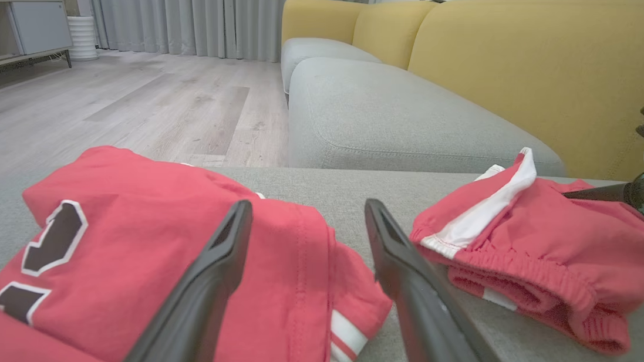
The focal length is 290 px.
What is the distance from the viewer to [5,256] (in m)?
0.181

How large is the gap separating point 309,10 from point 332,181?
2579mm

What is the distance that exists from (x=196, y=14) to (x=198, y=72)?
3.434ft

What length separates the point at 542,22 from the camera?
2.553 ft

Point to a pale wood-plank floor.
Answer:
(135,108)

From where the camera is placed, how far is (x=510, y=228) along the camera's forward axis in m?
0.194

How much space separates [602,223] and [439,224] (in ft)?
0.370

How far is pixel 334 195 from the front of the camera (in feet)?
0.951

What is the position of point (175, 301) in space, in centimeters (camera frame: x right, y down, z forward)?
(-3.3, 2.8, 6.3)

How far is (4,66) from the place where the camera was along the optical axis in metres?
1.871

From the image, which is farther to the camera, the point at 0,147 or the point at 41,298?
the point at 0,147

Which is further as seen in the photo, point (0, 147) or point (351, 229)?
point (0, 147)

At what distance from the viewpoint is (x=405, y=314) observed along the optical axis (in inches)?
2.80

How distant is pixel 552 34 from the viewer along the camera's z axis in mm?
740

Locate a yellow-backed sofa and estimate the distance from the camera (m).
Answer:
(518,68), 0.832 m

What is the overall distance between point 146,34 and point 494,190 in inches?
149.35

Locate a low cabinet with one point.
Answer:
(1, 32)

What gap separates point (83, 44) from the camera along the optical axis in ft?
7.624

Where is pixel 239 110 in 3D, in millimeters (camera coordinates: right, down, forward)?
(-486, -420, 1677)

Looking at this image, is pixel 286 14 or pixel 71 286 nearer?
pixel 71 286
